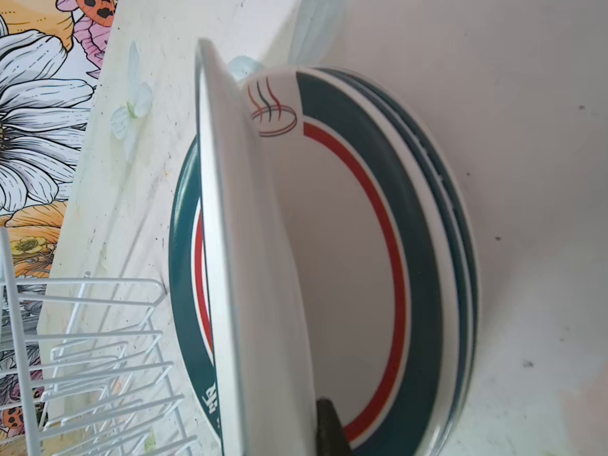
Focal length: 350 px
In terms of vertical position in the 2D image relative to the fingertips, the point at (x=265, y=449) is further down.
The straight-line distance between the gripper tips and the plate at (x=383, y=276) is 4.5 cm.
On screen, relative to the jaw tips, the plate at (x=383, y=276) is higher.
